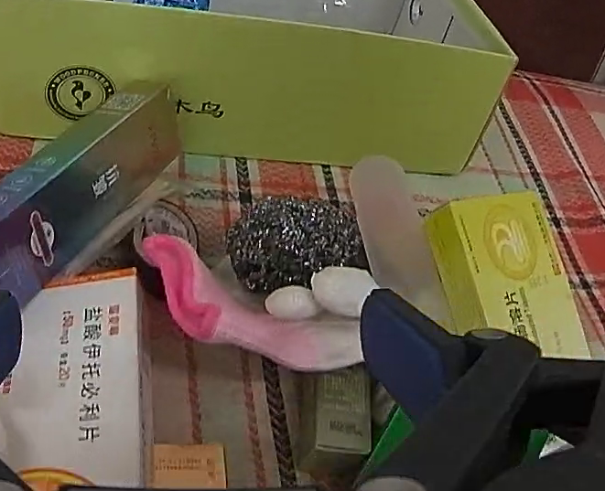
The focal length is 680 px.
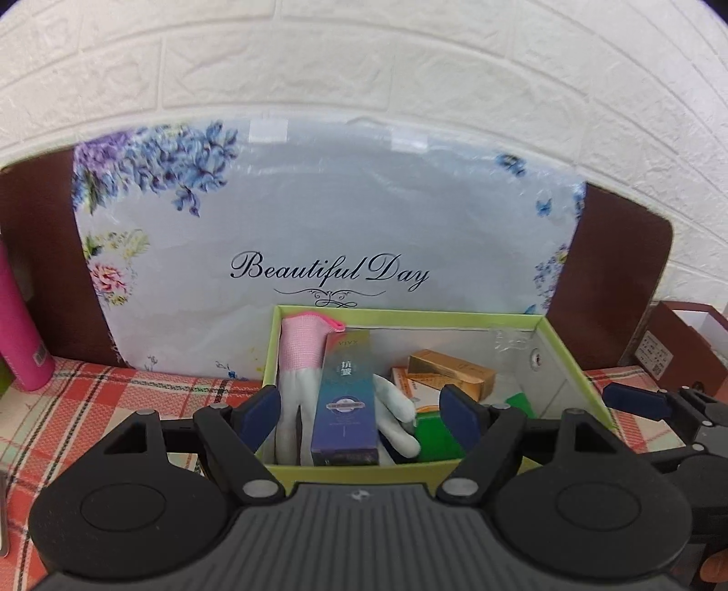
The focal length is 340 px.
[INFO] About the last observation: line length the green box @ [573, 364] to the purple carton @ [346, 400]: 21.9 cm
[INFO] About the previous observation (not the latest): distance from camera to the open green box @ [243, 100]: 34.3 cm
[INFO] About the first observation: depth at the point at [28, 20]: 28.4 cm
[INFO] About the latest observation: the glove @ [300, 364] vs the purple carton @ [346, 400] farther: the glove
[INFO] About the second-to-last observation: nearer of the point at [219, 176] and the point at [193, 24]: the point at [193, 24]
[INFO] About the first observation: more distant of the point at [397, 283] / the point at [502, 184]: the point at [502, 184]
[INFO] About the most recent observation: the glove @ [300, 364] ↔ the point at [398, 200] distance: 15.4 cm
